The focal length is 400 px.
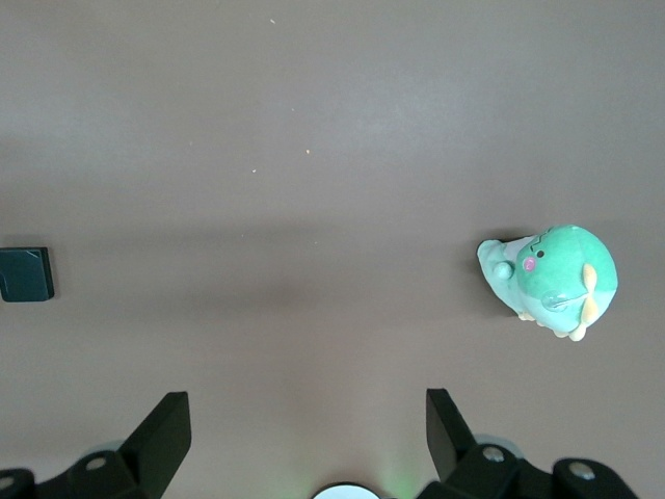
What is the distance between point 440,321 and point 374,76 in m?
0.376

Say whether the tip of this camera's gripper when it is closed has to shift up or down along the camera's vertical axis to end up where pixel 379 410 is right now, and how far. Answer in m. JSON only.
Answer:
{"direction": "down", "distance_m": 0.203}

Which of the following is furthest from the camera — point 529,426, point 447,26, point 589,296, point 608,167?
point 529,426

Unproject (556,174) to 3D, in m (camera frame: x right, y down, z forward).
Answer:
(0.320, -0.111, 0.578)

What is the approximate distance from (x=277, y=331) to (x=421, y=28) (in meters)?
0.484

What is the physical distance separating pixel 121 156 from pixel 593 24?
26.80 inches

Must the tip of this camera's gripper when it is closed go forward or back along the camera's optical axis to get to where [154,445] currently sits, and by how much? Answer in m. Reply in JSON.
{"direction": "back", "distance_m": 0.044}

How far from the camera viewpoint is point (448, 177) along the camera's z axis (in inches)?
22.87

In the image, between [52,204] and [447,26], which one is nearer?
[447,26]

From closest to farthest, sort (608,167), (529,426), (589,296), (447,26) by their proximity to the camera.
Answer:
(589,296) → (447,26) → (608,167) → (529,426)

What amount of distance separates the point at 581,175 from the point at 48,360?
877 mm

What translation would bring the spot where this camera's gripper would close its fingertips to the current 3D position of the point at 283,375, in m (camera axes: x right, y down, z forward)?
(-0.073, 0.142, 0.487)

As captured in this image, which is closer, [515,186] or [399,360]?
[515,186]

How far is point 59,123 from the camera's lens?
57.1cm

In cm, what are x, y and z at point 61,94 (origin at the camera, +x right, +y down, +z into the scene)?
(-38.6, -22.2, 56.3)

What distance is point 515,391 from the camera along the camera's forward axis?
653mm

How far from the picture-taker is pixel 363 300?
0.623 metres

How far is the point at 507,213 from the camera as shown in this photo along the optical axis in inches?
23.25

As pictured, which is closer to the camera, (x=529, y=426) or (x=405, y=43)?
(x=405, y=43)

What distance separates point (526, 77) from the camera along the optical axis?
0.550 metres

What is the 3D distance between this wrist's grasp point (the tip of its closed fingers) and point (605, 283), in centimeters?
40.1

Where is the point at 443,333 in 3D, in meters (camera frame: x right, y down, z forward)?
(0.170, 0.129, 0.633)

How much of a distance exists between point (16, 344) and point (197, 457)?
0.350m

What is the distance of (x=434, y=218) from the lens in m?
0.594

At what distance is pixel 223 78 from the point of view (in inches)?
21.90

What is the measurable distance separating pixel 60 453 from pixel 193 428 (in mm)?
241

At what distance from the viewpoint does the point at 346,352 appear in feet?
2.105
